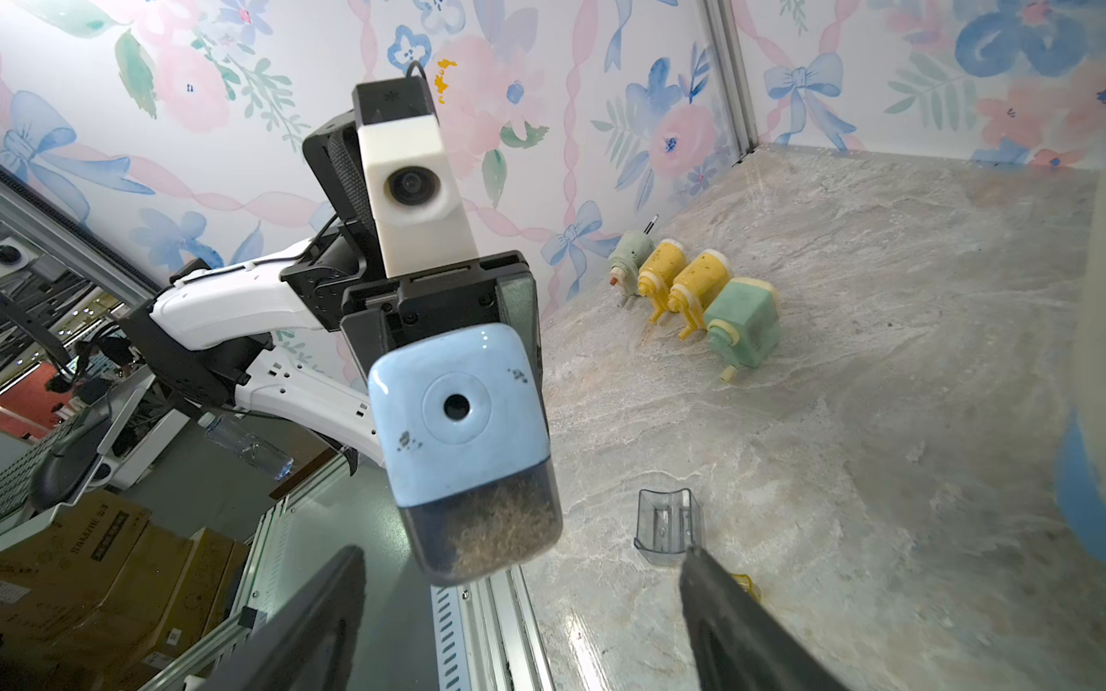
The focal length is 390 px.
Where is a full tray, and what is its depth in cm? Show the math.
Location: (491, 532)
Opposite edges: (413, 551), (559, 503)
Size in pixels = sqrt((559 - 413)^2 + (551 - 503)^2) = 154 px
Actual size: about 5.0 cm
Depth = focal length * actual size / size in pixels = 390 * 5.0 / 154 = 12.7 cm
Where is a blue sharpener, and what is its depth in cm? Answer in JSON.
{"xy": [458, 413], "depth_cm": 12.6}
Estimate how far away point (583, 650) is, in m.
0.38
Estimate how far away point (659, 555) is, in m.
0.39
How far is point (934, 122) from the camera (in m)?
0.51
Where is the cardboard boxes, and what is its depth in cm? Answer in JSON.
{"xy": [90, 557], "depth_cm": 159.6}
